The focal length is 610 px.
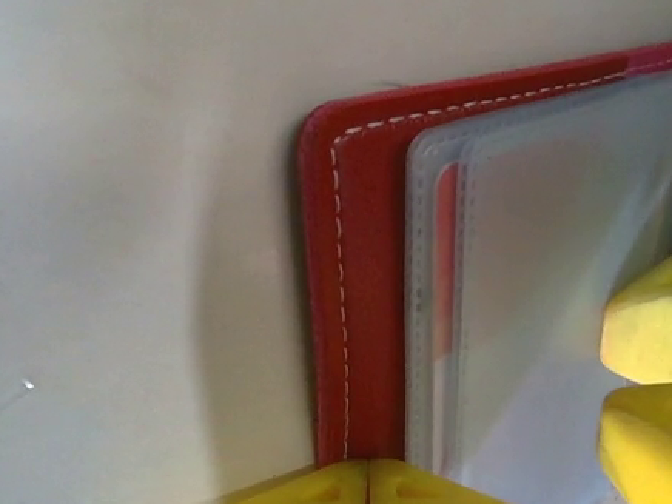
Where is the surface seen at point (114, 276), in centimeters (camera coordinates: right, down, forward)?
(-2.2, 0.2, 6.1)

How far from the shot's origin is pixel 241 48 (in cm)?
6.1

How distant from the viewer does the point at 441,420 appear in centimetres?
9.3

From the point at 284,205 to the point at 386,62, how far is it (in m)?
0.021

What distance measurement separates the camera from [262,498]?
7.6 centimetres

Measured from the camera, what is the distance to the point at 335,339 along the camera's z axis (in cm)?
7.8

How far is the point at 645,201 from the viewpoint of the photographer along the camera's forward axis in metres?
0.108

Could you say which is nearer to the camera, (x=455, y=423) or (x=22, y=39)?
(x=22, y=39)

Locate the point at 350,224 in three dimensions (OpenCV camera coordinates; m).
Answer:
(0.002, -0.003, 0.072)

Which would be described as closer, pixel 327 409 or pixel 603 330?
pixel 327 409

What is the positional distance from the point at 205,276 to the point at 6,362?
2.1 cm

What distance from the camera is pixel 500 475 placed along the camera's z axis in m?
0.111

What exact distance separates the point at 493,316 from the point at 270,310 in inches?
1.48

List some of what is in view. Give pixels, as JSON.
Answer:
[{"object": "clear sleeves", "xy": [557, 250]}]

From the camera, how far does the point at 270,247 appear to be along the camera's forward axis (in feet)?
0.231

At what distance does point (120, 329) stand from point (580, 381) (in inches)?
3.54

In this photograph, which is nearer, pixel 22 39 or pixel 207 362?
pixel 22 39

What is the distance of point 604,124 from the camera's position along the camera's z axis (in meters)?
0.092
